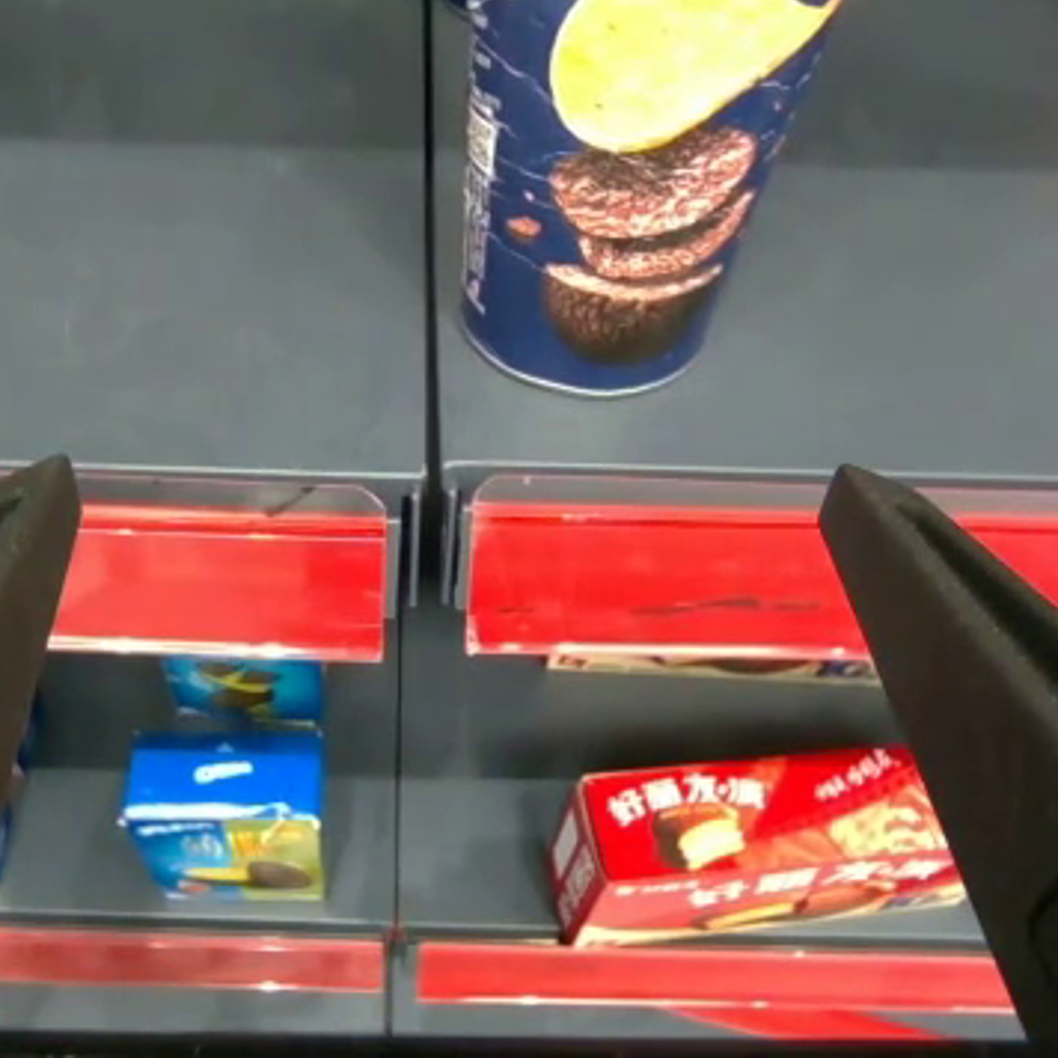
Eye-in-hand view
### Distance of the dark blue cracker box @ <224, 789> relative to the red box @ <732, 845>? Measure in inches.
~10.2 in

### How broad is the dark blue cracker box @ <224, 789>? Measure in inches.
Looks like 3.8 in.

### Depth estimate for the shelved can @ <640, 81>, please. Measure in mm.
About 198 mm from the camera.

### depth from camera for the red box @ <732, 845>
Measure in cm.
The red box @ <732, 845> sits about 49.3 cm away.

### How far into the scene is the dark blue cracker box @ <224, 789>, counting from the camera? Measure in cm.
Estimated at 48.1 cm.

